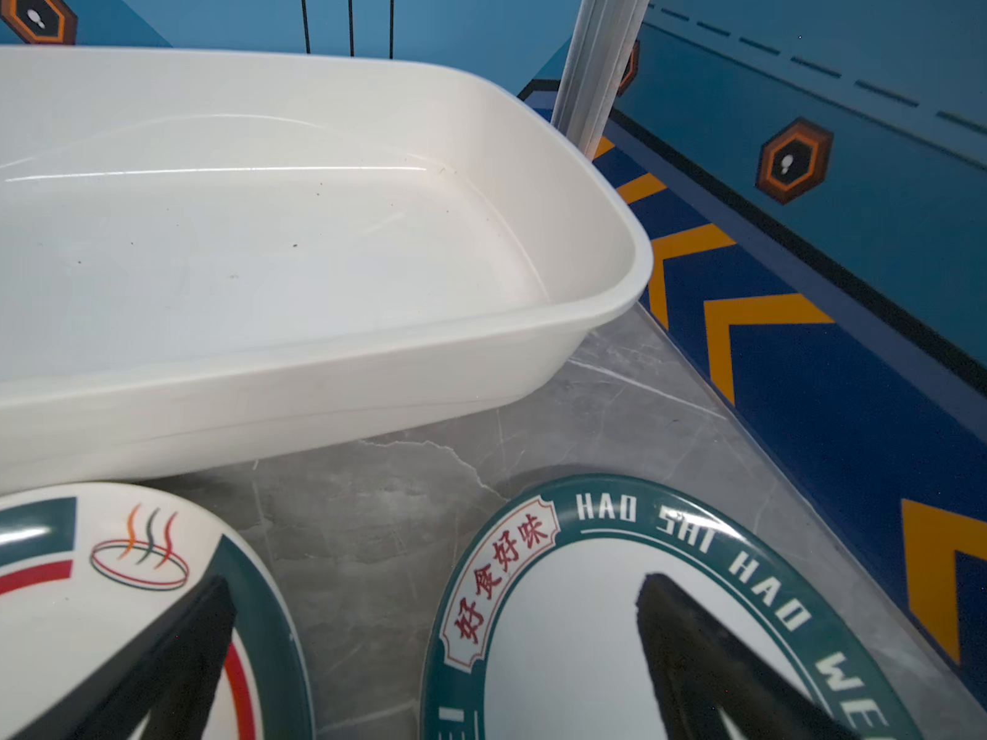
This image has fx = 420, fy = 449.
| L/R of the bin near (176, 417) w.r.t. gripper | Left. |
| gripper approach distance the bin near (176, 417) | 6.6 cm. |
